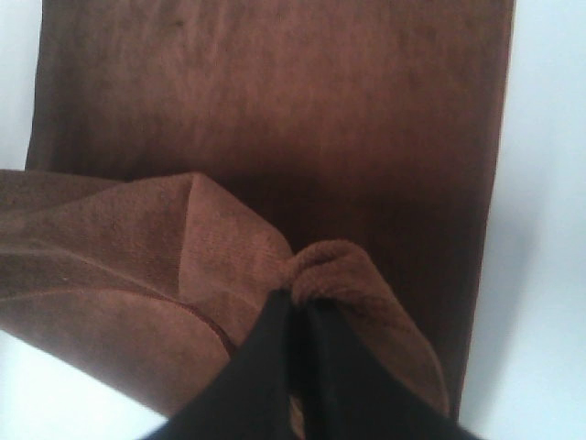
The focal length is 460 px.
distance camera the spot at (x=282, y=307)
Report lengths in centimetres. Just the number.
10.4
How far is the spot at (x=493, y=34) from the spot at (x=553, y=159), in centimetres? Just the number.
6.1
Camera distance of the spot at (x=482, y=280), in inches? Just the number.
8.5
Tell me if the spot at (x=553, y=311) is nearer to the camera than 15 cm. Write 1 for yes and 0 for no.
0
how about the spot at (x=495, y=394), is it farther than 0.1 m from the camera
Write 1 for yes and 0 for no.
1
